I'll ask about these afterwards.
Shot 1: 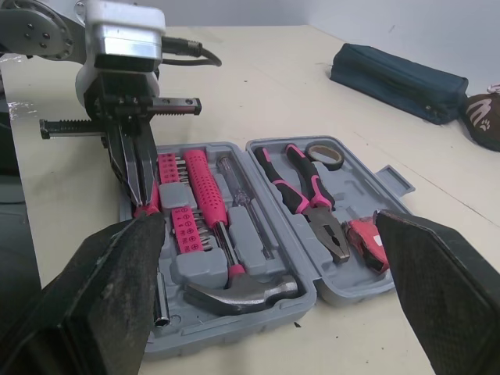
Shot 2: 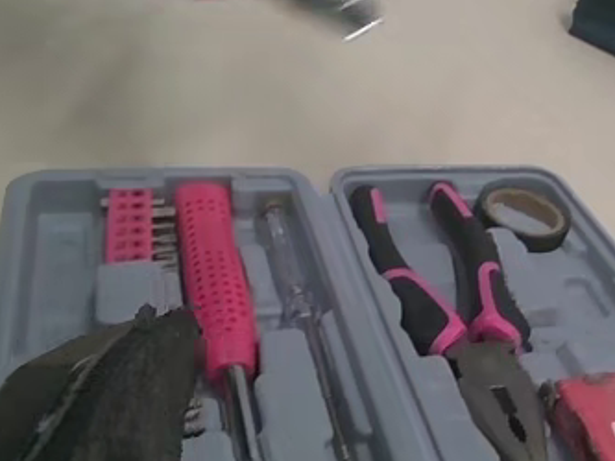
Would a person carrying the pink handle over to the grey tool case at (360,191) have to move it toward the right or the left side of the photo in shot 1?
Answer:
Right.
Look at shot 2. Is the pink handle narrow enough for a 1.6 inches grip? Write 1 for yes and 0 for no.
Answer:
1
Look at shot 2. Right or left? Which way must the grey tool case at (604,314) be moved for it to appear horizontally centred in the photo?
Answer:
Left.
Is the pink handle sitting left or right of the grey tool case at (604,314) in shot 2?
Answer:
Left.
